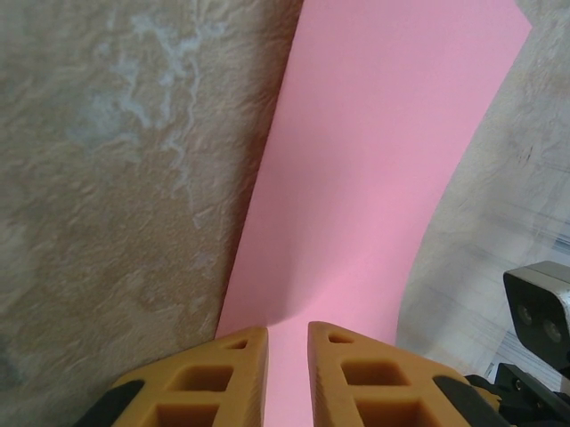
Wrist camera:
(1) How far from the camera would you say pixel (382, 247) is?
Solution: 12.0 cm
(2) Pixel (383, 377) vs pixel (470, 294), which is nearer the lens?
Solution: Pixel (383, 377)
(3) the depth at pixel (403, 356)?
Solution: 7.1 cm
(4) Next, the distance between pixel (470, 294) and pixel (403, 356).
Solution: 21.9 cm
